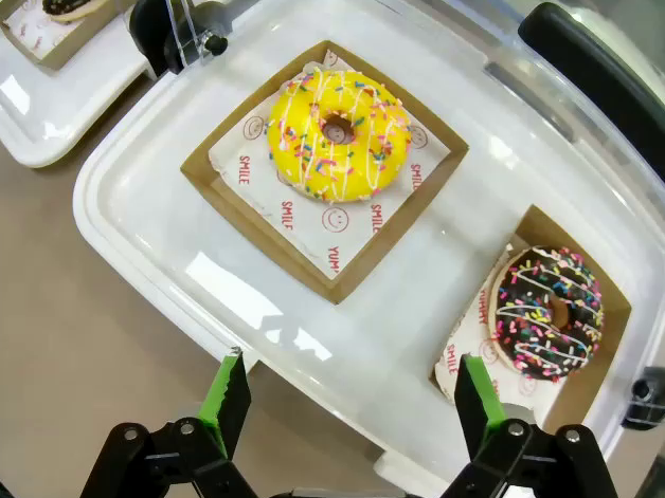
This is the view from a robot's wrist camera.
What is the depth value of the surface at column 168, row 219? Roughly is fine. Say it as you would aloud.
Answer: twenty-four centimetres
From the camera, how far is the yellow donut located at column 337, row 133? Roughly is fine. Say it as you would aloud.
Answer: twenty-five centimetres
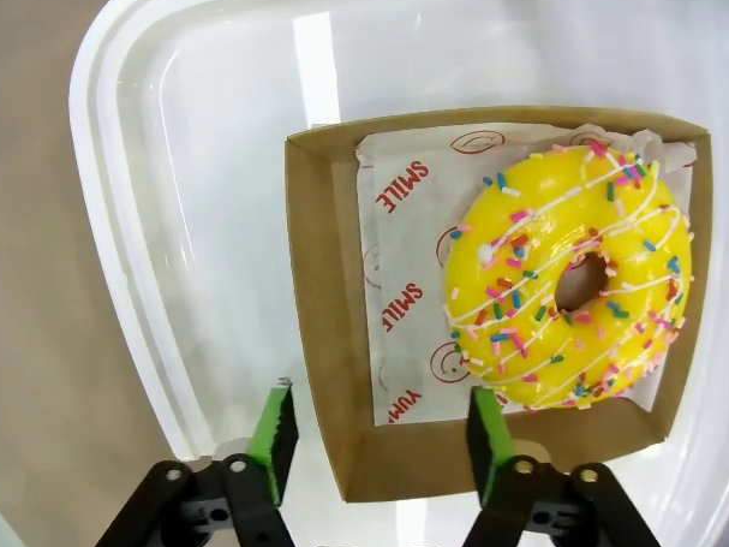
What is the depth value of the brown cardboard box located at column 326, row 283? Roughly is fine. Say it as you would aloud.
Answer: fourteen centimetres
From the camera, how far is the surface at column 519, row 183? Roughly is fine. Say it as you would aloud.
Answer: twelve centimetres
